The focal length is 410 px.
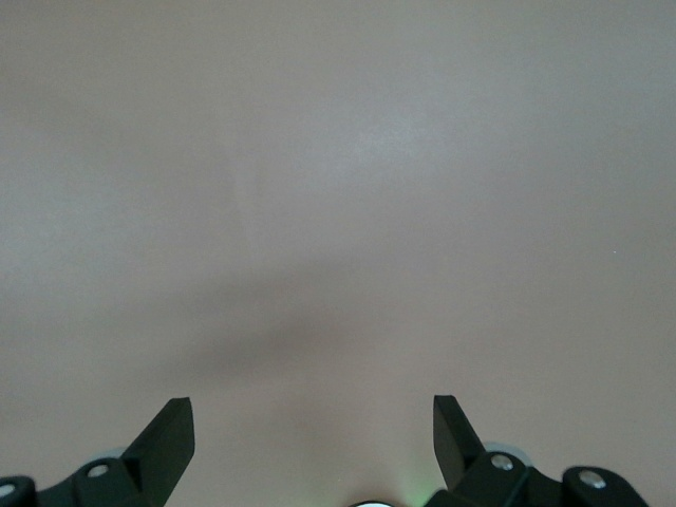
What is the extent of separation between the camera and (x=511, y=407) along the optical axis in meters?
0.691

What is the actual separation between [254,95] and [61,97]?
0.955ft

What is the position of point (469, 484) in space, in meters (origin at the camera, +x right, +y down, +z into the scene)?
(0.032, 0.057, 0.100)

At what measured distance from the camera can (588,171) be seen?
634 mm

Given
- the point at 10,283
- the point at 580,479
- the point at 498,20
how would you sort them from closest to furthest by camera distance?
the point at 580,479 → the point at 498,20 → the point at 10,283

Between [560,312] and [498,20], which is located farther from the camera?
[560,312]

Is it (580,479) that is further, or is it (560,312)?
(560,312)

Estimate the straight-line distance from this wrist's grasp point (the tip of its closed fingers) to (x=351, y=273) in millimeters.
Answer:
493

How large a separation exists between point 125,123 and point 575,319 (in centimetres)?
78.0

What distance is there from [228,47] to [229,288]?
0.368 meters

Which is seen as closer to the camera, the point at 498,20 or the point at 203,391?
the point at 498,20

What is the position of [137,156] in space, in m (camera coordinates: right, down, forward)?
(-0.312, -0.151, 0.626)

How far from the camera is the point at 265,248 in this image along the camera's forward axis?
2.127ft

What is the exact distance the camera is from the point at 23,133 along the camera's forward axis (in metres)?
0.618

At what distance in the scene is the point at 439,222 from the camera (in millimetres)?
644

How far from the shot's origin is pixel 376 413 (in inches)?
27.21

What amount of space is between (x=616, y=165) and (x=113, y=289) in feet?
2.693

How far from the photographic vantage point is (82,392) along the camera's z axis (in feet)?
2.230

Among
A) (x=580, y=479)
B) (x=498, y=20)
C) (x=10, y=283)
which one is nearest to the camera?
(x=580, y=479)

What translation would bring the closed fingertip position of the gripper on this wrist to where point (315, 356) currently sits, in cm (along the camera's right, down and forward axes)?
(-3.1, 10.8, 51.2)

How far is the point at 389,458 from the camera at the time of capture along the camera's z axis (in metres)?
0.704

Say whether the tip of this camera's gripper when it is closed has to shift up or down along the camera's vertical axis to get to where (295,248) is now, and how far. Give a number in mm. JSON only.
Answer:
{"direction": "up", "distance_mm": 70}

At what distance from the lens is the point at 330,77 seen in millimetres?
610

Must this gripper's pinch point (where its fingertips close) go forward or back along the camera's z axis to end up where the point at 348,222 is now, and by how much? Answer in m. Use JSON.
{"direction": "forward", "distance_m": 0.480}

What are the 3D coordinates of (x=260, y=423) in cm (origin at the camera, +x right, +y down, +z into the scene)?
(-13.6, 28.5, 69.1)

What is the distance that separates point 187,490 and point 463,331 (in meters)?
0.551

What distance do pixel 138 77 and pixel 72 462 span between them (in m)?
0.650
